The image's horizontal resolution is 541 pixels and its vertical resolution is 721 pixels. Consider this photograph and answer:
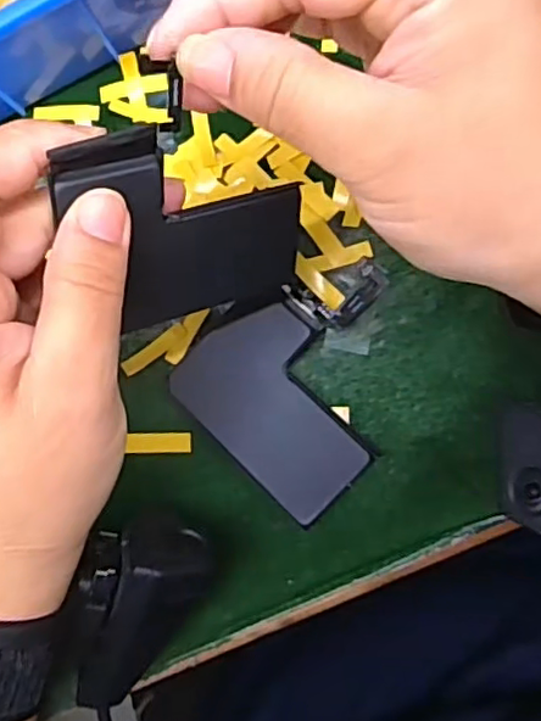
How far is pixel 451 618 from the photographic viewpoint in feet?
1.10

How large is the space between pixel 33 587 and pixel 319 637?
24.3 centimetres

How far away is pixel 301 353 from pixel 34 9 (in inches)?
6.14

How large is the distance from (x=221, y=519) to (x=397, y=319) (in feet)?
0.34

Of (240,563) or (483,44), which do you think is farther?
(240,563)

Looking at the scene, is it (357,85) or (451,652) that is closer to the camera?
(357,85)

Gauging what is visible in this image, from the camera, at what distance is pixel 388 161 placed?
0.505 ft

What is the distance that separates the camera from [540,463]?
18.1 centimetres

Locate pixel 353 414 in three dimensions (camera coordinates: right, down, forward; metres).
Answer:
(0.032, 0.021, 0.276)

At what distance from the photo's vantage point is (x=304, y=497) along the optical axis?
10.25 inches

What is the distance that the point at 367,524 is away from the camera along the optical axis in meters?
0.27

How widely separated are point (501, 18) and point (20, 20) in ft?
0.56

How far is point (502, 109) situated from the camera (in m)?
0.15

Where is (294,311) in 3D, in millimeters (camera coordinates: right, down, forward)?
(9, -19, 268)

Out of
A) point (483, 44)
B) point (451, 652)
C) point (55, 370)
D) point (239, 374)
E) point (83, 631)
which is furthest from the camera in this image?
point (451, 652)

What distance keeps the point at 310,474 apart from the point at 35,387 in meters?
0.12

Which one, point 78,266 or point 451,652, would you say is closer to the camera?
point 78,266

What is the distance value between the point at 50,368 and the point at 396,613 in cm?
25.9

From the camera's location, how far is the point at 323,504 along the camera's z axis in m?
0.26

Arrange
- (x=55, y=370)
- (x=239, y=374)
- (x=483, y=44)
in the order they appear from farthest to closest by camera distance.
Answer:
1. (x=239, y=374)
2. (x=55, y=370)
3. (x=483, y=44)

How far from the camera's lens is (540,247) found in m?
0.16

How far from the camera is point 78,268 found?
0.17 meters

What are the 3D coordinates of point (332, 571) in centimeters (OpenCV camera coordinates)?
(2.3, 7.9, 27.1)
